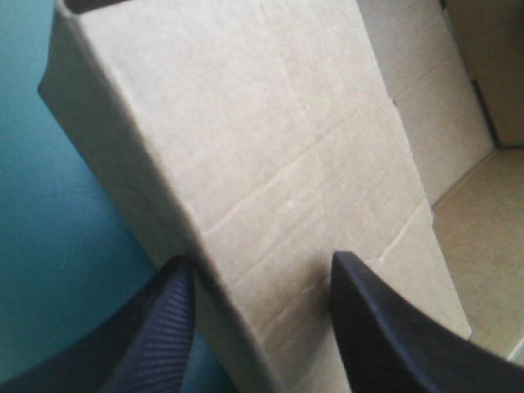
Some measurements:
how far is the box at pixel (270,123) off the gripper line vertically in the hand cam 0.044 m up.
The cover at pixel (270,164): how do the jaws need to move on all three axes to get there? 0.002 m right; 0.033 m up; 0.011 m forward.
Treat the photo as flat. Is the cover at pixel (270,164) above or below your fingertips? Above.
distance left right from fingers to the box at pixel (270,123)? 0.002 m right.
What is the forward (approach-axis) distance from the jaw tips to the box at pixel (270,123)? 0.016 m.
